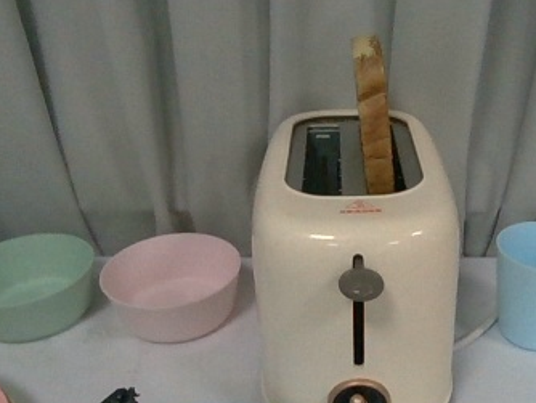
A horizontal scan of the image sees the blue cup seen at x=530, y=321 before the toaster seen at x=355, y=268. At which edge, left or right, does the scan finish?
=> Left
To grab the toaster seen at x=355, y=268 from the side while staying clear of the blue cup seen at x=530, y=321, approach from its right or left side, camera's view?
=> Left
